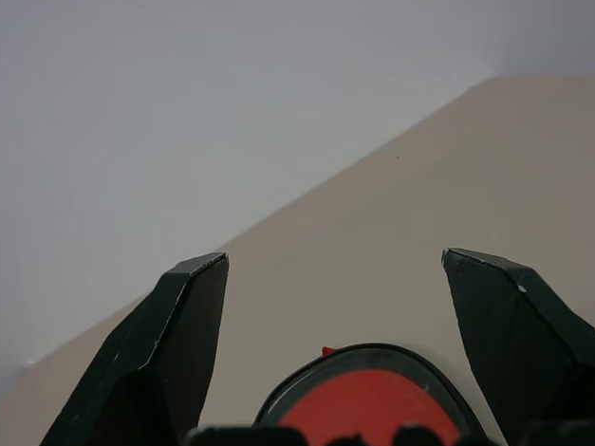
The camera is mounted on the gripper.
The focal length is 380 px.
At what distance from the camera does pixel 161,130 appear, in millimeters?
585 millimeters
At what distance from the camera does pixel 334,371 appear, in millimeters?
255 millimeters
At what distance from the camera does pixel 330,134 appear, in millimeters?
621 millimeters
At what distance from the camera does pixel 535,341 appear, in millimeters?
66 millimeters
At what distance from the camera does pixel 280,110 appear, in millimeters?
598 millimeters
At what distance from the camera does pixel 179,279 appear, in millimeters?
74 millimeters
